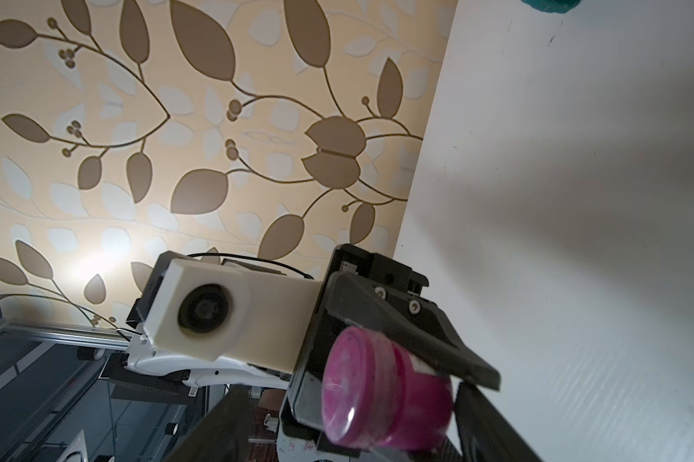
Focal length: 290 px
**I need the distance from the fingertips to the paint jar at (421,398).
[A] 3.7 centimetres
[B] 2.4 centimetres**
[B]

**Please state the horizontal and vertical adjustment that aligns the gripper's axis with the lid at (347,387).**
left: 0.0 centimetres and up: 0.4 centimetres

